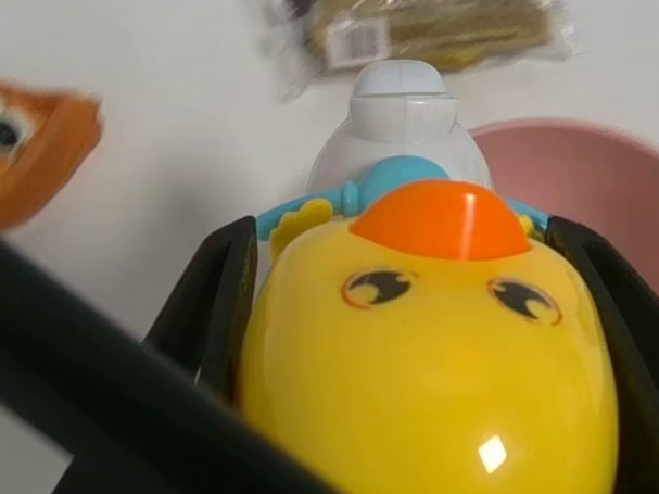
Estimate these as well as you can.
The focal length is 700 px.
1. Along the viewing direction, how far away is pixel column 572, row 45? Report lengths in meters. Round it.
Roughly 0.33 m
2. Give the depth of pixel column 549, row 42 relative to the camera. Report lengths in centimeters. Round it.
Roughly 33 cm
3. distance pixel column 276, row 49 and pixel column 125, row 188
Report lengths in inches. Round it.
Roughly 4 in
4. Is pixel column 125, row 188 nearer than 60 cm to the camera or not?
Yes
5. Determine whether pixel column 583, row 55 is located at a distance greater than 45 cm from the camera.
No
